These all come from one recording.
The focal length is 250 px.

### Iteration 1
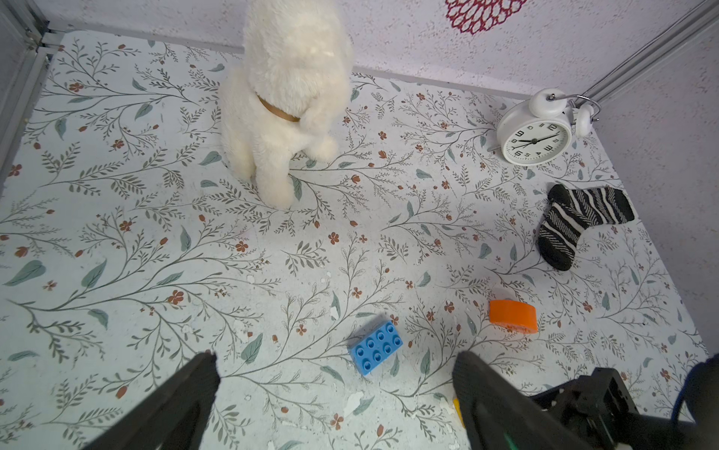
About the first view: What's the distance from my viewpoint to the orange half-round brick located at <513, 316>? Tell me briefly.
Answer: 36.0 cm.

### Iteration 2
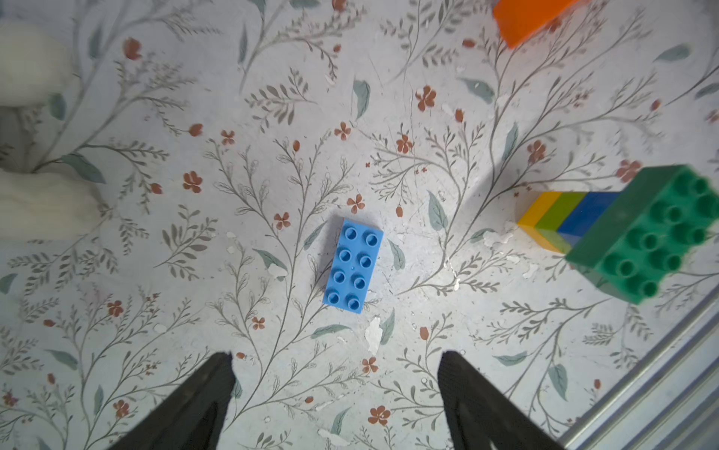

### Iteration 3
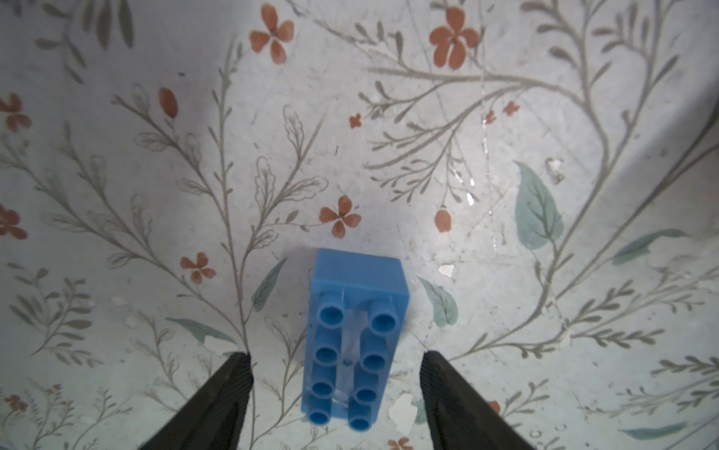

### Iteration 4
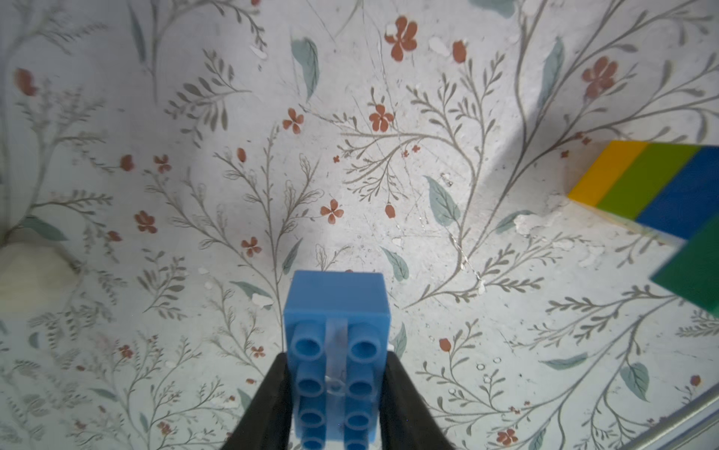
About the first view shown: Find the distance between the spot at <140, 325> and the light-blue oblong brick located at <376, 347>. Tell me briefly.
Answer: About 26.9 cm apart.
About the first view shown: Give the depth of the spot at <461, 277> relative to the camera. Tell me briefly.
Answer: Estimated at 39.2 cm.
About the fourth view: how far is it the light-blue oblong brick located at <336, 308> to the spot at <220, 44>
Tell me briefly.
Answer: ~14.3 cm
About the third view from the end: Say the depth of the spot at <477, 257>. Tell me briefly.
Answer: About 20.3 cm from the camera.
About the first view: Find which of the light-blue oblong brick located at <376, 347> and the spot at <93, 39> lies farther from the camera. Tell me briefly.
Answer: The spot at <93, 39> is more distant.
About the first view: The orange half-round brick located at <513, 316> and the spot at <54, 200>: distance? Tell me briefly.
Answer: About 60.8 cm apart.
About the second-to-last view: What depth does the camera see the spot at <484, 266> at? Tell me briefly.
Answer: 9.1 cm.
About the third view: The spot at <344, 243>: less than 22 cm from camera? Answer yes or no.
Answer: Yes
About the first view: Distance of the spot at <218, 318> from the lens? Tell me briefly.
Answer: Roughly 29.6 cm.
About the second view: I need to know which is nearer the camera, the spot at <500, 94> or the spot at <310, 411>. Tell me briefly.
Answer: The spot at <500, 94>.
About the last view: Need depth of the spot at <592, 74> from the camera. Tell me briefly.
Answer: I'd estimate 11.6 cm.
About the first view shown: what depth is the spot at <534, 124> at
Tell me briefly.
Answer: Approximately 43.2 cm.
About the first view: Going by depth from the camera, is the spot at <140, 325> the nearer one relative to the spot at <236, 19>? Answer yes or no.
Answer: Yes
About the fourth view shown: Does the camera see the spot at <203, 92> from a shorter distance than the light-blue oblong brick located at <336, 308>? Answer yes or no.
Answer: No
